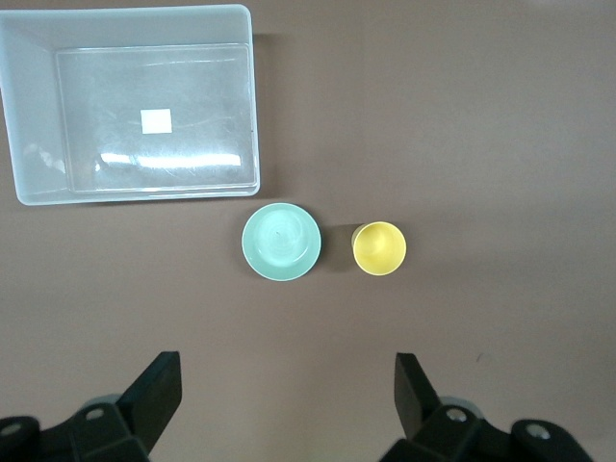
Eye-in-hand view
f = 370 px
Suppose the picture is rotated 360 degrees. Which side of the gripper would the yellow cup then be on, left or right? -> Right.
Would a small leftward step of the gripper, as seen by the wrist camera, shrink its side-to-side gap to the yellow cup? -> No.
